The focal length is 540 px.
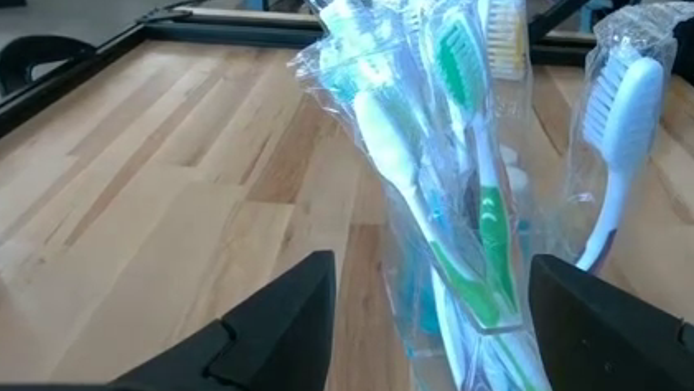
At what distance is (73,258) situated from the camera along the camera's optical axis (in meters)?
0.330

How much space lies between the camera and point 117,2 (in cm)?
303.7

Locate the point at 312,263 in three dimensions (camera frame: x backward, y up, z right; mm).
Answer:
(-100, -13, -6)

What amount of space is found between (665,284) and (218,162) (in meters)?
0.321

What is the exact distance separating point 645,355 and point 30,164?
1.478ft

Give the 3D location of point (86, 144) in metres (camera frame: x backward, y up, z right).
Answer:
(-0.443, 0.041, -0.209)

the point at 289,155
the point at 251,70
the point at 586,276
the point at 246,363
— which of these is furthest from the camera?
the point at 251,70

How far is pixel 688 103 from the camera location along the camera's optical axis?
1.719 feet

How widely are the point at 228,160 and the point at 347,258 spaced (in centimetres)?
14.6

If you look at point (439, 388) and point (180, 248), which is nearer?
point (439, 388)

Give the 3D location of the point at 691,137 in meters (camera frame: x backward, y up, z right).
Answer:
(-0.458, 0.052, 0.311)

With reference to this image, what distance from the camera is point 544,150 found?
44.0 cm

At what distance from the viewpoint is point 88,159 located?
1.388 ft

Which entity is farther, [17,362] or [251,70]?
[251,70]

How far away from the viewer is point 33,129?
46.8cm

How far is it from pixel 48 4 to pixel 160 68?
2.980 metres

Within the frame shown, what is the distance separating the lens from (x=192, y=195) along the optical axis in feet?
1.263

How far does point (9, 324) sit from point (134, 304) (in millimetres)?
61

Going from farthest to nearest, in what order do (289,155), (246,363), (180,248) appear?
(289,155)
(180,248)
(246,363)

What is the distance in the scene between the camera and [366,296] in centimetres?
30.2

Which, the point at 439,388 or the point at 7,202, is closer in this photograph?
the point at 439,388

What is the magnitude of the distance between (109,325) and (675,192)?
39.0 centimetres

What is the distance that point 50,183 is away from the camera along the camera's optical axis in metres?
0.393
